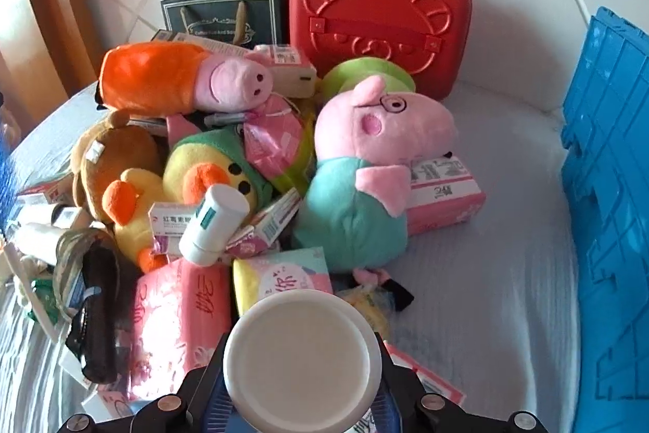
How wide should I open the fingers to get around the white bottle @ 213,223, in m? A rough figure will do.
0.03 m
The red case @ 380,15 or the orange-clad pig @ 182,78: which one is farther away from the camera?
the red case
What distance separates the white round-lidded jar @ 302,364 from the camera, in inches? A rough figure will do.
3 in
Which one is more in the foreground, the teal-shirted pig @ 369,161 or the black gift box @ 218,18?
the teal-shirted pig
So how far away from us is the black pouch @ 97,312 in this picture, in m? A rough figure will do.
0.24 m
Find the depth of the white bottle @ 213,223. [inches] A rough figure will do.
9 in
